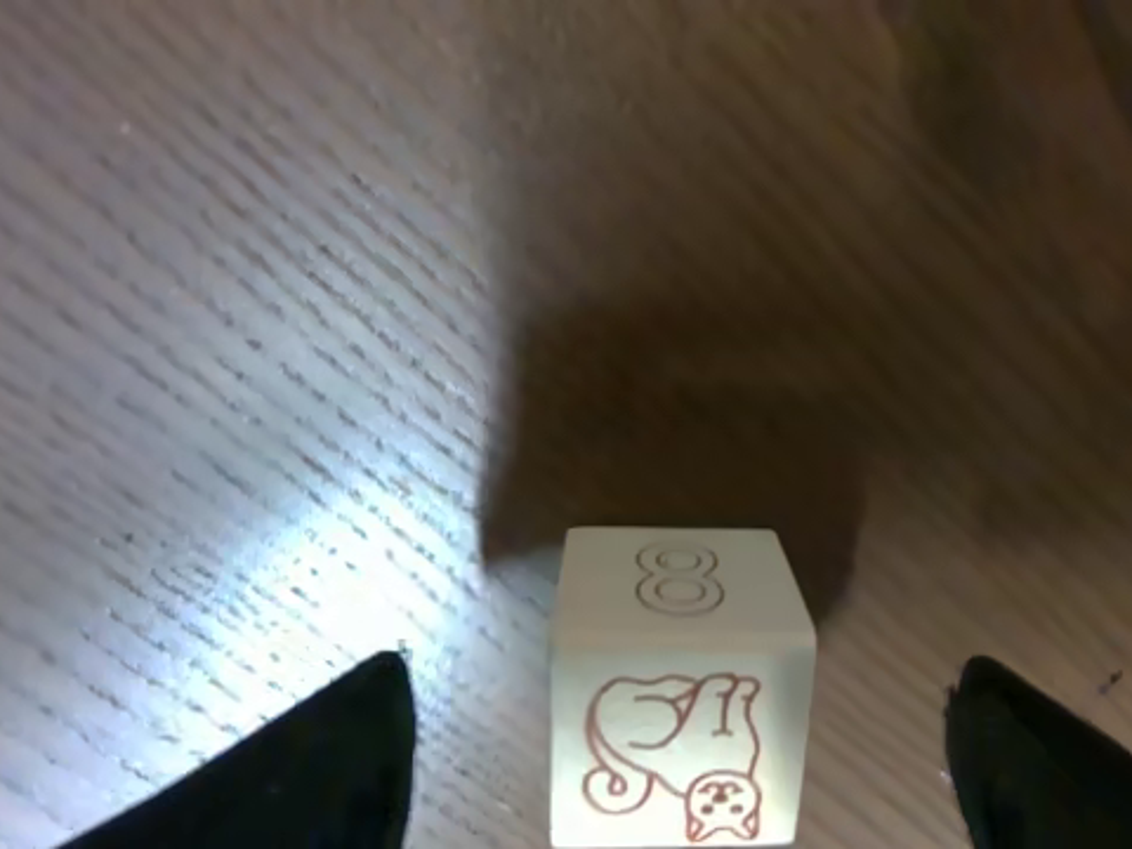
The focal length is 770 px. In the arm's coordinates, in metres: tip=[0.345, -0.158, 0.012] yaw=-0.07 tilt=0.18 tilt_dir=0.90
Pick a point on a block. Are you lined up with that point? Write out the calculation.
Block: at (685, 647)
Going straight down, the gripper lands at: (675, 696)
Offset right in the picture ≈ 0.000 m
Offset up in the picture ≈ 0.013 m
Picture right, in the arm's axes = (cos(yaw), sin(yaw)) = (cos(-0.07), sin(-0.07)) = (0.998, -0.070)
Picture up, in the arm's axes = (-sin(yaw), cos(yaw)) = (0.070, 0.998)
Move = offset right * picture right + offset up * picture up = 0.000 * (0.998, -0.070) + 0.013 * (0.070, 0.998) = (0.001, 0.013) m
New position = tip + move = (0.345, -0.158) + (0.001, 0.013) = (0.346, -0.145) m
Distance to move = sqrt(0.001^2 + 0.013^2) = 0.013 m
Lined up (within 0.02 m)? 0.013 < 0.02, so yes
